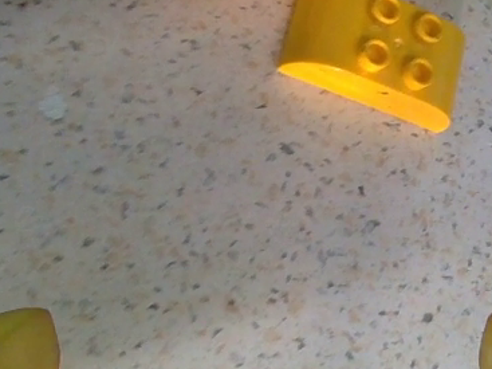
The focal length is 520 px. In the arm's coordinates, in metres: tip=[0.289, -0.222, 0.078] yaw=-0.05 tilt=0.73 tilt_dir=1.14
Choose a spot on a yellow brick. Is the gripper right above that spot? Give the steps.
Yellow brick: pixel (372, 53)
Where the gripper would land: (198, 305)
Offset right in the image ~ 0.048 m
Offset up in the image ~ 0.077 m
Image right, in the arm's axes = (cos(yaw), sin(yaw)) = (cos(-0.05), sin(-0.05)) = (0.999, -0.050)
Image up, in the arm's axes = (-sin(yaw), cos(yaw)) = (0.050, 0.999)
Move = offset right * image right + offset up * image up = 0.048 * (0.999, -0.050) + 0.077 * (0.050, 0.999) = (0.052, 0.075) m
Goal = tip + move = (0.289, -0.222) + (0.052, 0.075) = (0.341, -0.147) m
Length of the move = sqrt(0.052**2 + 0.075**2) = 0.091 m
Lined up (within 0.02 m)? 0.091 >= 0.02, so no
